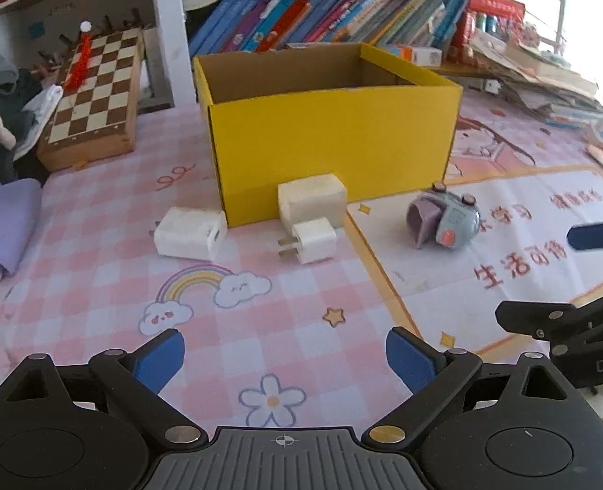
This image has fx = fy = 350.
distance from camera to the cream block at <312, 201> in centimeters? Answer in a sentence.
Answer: I'd estimate 28.5 cm.
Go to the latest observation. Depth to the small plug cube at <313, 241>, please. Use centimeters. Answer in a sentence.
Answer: I'd estimate 26.7 cm.
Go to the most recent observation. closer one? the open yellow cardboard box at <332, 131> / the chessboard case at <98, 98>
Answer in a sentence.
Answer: The closer one is the open yellow cardboard box.
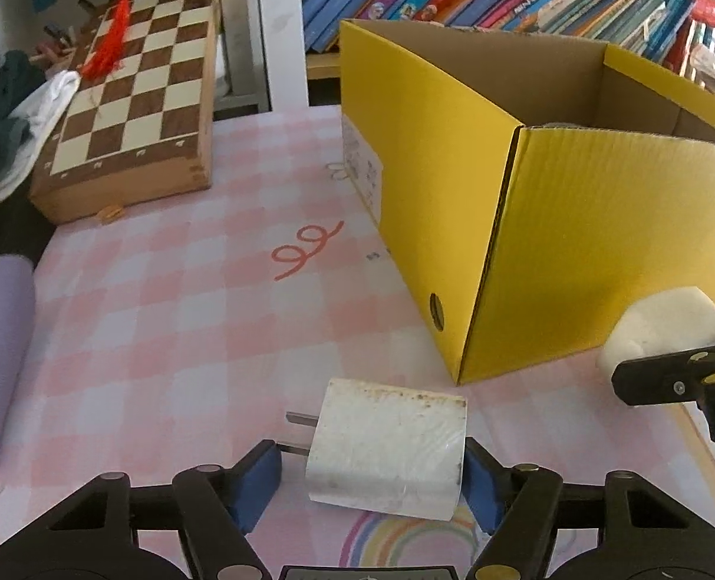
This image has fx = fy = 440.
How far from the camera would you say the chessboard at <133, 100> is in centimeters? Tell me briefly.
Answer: Around 29.8 cm.
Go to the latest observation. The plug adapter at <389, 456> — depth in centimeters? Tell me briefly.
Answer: 12.6 cm or so.
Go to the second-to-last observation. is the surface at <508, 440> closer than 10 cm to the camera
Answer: yes
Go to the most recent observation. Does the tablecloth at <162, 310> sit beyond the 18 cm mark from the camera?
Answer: yes
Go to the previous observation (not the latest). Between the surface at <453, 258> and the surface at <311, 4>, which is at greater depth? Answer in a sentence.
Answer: The surface at <311, 4> is more distant.
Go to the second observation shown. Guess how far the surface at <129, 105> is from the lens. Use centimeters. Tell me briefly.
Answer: About 29.6 cm.
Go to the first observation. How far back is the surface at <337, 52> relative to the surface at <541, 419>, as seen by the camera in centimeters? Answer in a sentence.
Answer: The surface at <337, 52> sits 37.5 cm further back.
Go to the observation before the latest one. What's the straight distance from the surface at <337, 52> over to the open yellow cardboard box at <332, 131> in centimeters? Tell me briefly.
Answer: Estimated: 23.1 cm.
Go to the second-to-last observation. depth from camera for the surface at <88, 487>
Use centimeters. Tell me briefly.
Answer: Close to 3.9 cm.
